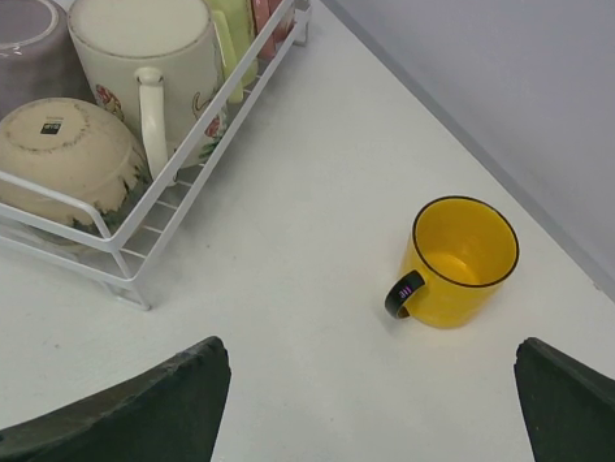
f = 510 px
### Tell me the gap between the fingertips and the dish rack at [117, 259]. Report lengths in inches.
Around 11.3in.

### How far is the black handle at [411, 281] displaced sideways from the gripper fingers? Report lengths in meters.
0.027m right.

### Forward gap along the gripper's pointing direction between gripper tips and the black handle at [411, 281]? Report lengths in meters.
Around 0.171m.

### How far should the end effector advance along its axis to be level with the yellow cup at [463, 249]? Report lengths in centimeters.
Around 24.7cm.

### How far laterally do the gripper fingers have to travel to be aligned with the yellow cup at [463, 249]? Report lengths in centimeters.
8.1cm right.

